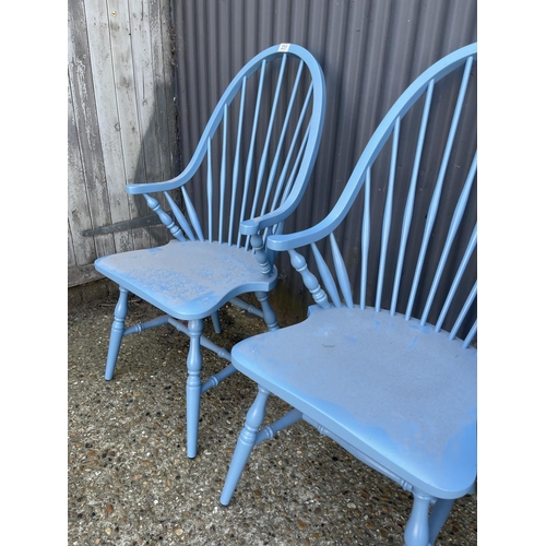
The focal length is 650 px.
From where the picture was taken, the spot at column 387, row 341 is about 1.42 m away.
Seen from the camera, the chair foot located at column 193, row 387 lies at a depth of 1.66 m.
The 3D distance between the chair backrest located at column 407, row 210 and the chair seat located at column 378, row 390 comes to 0.45 m.
Of the chair backrest located at column 407, row 210 and the chair seat located at column 378, row 390, the one nearer the lens is the chair seat.
Between the spot at column 212, row 39 and the spot at column 194, row 308, the object deeper in the scene is the spot at column 212, row 39.
